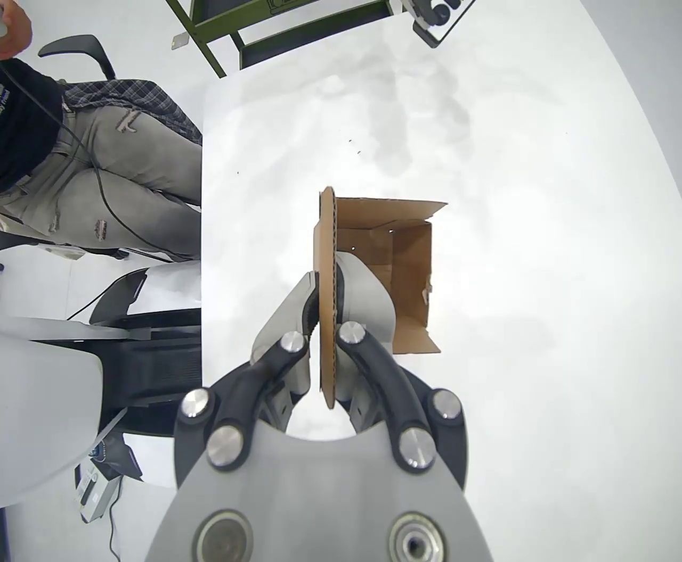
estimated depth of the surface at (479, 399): 255 millimeters
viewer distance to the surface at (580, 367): 233 millimeters
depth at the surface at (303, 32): 828 millimeters
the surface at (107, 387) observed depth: 565 millimeters
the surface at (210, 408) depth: 67 millimeters
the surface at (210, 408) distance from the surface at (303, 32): 1161 millimeters
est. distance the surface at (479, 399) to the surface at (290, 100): 470 millimeters
